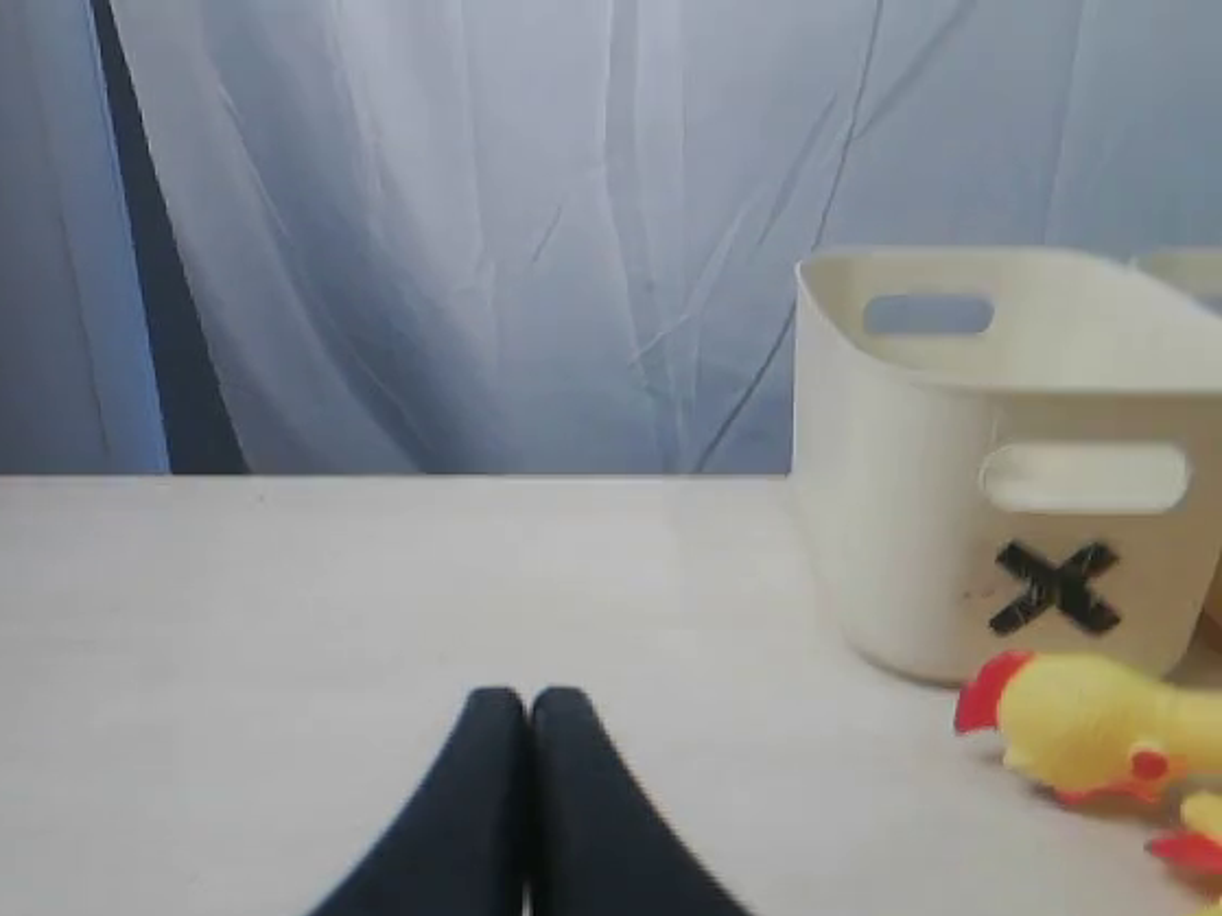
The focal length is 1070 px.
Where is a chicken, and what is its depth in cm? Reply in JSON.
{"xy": [1087, 726], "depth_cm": 39.9}
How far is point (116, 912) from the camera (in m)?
0.38
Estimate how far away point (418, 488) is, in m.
0.69
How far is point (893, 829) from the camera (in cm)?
41.3
